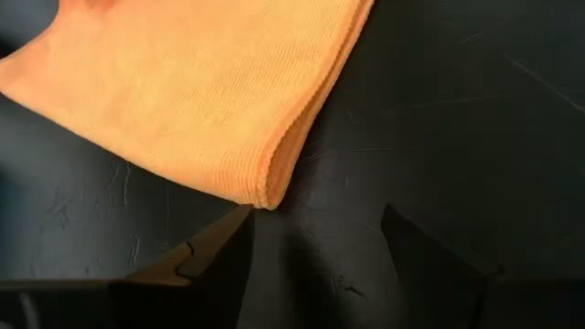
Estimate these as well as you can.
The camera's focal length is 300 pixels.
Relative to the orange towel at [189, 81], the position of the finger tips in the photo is lower.
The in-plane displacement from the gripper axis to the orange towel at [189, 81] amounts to 7 cm left and 4 cm up.
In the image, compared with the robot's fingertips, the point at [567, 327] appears lower.
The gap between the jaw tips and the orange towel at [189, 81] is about 10 cm.
